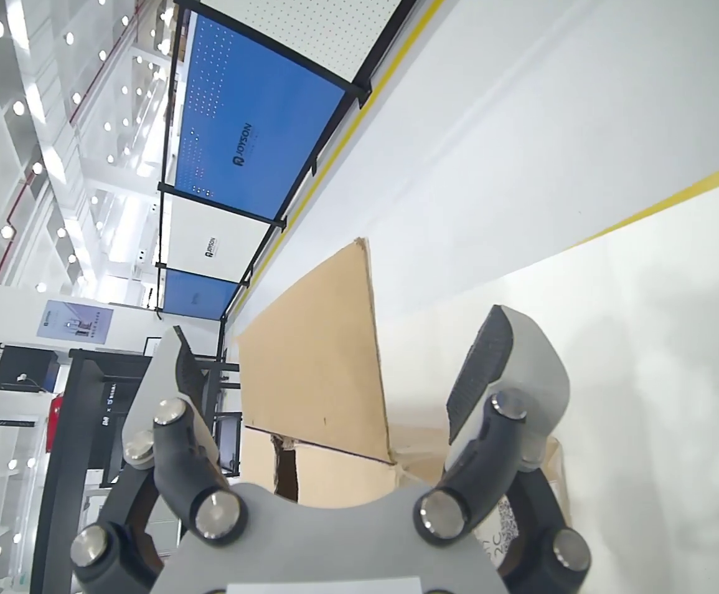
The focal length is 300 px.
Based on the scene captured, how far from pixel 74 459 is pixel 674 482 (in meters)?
1.11

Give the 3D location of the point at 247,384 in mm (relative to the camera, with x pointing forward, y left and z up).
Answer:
(354, 132, -105)

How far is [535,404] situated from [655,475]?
18.8cm

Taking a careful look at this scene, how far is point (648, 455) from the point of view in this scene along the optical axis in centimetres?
17.9

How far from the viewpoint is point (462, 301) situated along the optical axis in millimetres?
321

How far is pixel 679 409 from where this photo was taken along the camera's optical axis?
17.1cm

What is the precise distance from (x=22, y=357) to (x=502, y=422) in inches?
134.06

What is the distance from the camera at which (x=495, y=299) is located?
0.29 m

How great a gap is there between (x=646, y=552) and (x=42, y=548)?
0.96m

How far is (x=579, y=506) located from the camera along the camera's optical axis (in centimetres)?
20.3

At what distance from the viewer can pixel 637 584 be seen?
16.8cm

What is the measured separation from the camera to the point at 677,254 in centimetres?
18.2

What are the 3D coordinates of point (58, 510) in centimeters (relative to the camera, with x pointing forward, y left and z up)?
(61.1, 67.7, -48.4)

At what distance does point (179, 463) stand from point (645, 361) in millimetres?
254

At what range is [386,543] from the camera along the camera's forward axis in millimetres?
58

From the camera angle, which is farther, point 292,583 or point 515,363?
point 515,363

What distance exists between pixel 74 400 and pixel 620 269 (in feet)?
3.33

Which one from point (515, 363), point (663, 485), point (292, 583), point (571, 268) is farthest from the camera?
point (571, 268)

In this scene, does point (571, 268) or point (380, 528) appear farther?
point (571, 268)

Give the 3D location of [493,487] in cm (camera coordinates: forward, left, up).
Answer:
(6.2, -2.7, -3.9)

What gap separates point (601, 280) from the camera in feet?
0.71

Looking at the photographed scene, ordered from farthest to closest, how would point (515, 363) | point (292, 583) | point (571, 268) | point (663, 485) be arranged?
point (571, 268) > point (663, 485) > point (515, 363) > point (292, 583)

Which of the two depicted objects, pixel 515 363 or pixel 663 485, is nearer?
pixel 515 363
